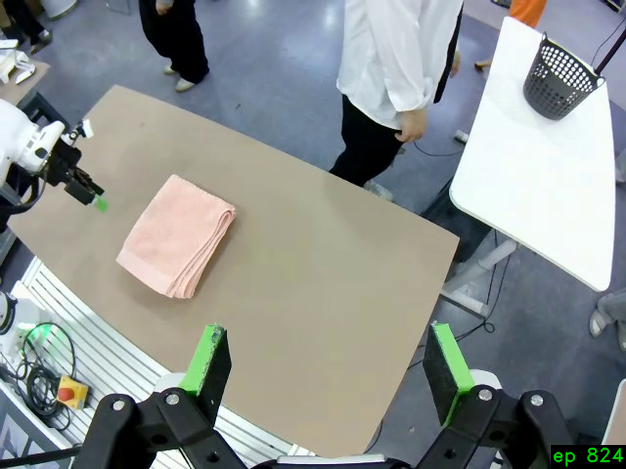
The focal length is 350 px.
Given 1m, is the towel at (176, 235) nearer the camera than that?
Yes

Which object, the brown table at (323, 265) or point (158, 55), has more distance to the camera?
Point (158, 55)

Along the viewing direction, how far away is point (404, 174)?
1.93m

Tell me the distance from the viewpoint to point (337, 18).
2.47m

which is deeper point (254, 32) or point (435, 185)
Point (254, 32)

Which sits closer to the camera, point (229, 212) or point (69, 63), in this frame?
Point (229, 212)

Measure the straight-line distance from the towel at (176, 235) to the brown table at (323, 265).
0.34m

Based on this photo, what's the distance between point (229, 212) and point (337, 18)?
2.47m

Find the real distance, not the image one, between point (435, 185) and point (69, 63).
3.14m

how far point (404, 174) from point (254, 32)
1.63m

